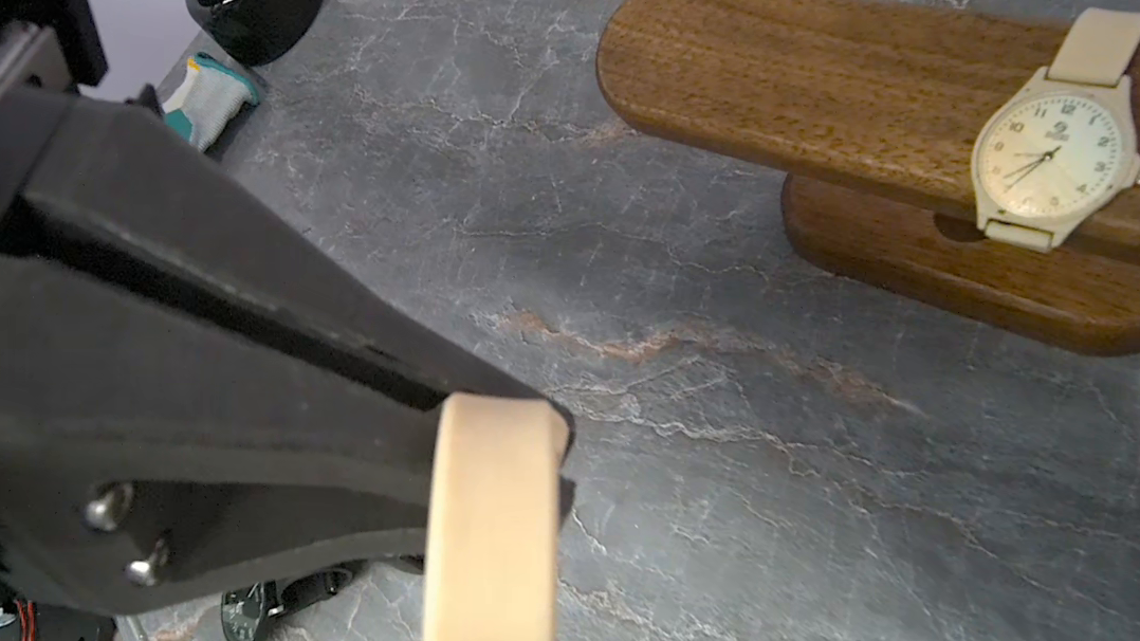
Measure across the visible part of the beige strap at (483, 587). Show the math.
True size ≈ 1.4 cm
Edge pixels: (426, 585), (554, 591)
Size in the image = sqrt((554 - 426)^2 + (591 - 585)^2) = 128 px
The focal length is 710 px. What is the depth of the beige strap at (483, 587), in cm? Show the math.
Depth = focal length * true size / size in the image = 710 * 1.4 / 128 = 7.8 cm
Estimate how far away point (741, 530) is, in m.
0.258
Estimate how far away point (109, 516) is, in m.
0.087
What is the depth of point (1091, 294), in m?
0.222
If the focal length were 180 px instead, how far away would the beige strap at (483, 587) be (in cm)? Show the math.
Depth = focal length * true size / size in the image = 180 * 1.4 / 128 = 2.0 cm
